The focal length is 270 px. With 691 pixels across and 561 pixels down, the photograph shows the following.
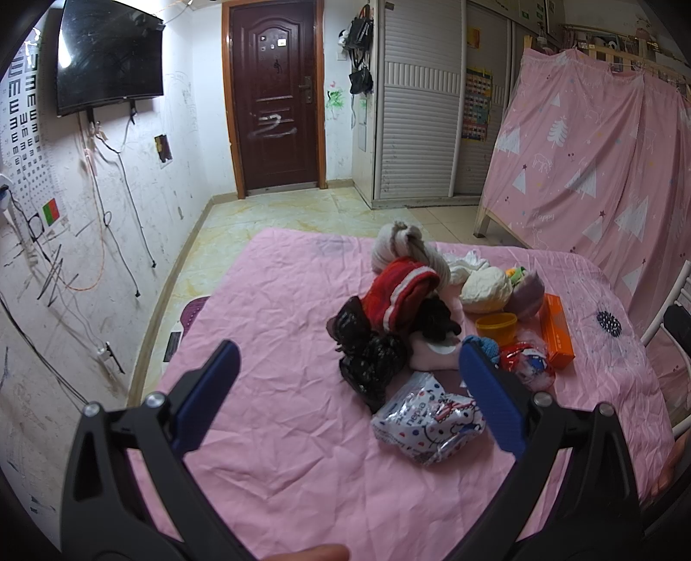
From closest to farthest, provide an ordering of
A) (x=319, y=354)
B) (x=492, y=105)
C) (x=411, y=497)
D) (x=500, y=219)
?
(x=411, y=497) < (x=319, y=354) < (x=500, y=219) < (x=492, y=105)

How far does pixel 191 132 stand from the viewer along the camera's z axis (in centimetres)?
173.4

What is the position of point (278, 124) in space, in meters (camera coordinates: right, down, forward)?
(-0.651, -1.369, 2.115)

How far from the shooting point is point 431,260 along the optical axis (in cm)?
24.3

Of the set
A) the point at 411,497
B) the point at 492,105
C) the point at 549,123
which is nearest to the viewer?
the point at 411,497

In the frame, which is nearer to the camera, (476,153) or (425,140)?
(425,140)

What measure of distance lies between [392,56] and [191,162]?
5.843 feet

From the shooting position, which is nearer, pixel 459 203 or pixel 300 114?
pixel 300 114

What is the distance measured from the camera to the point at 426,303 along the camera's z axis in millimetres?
212

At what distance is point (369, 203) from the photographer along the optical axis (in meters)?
2.19

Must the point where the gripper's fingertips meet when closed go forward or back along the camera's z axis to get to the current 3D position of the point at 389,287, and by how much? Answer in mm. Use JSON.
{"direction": "forward", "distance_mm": 81}

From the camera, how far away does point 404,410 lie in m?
0.16

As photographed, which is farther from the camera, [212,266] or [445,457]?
[212,266]

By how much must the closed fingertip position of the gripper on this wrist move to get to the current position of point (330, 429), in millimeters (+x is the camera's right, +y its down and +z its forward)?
(-13, 77, 35)

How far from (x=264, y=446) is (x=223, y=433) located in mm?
34

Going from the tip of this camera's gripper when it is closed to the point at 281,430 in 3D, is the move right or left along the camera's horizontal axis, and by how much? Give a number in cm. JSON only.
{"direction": "left", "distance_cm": 4.8}

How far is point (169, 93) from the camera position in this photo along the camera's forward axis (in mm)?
1193

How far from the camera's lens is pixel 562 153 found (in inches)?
40.09

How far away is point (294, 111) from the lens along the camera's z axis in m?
2.08

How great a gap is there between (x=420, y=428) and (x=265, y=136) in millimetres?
2572

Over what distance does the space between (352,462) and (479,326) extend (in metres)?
0.16

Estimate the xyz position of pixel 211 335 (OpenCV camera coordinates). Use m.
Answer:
(-0.133, 0.061, 0.228)

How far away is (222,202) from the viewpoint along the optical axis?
2385 mm

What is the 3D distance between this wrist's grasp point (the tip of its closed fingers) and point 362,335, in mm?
64

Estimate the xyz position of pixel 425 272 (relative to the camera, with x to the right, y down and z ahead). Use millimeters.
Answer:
(59, 0, 202)

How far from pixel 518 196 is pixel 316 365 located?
66.98 inches

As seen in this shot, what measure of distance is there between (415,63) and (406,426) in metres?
2.17
